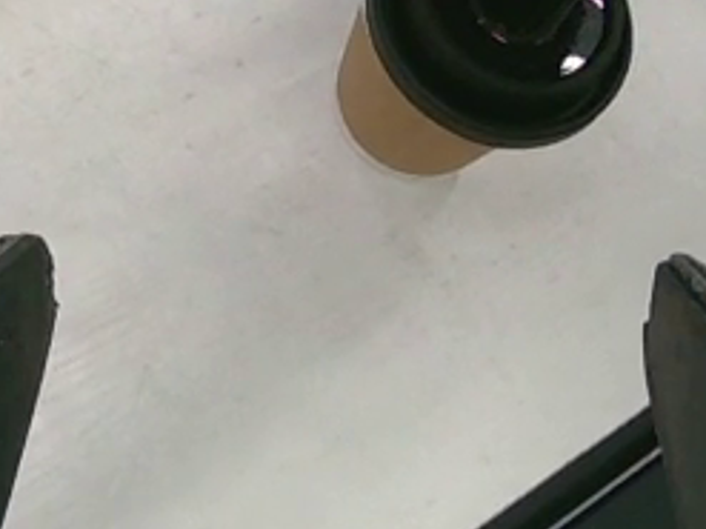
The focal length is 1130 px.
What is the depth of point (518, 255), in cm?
44.4
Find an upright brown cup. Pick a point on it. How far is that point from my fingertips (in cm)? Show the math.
Where the fingertips would meet: at (345, 271), depth ≈ 14.9 cm
Upright brown cup: at (395, 110), depth ≈ 37.3 cm
Ahead = object depth - fingertip depth = 37.3 - 14.9 = 22.4 cm
Right of the fingertips ≈ 0.9 cm
Down from the fingertips ≈ -2.7 cm
Total distance = √(ahead² + right² + down²) = √(22.4² + 0.9² + (-2.7)²) = 22.6 cm
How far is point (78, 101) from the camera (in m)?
0.414
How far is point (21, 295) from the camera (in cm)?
13.8
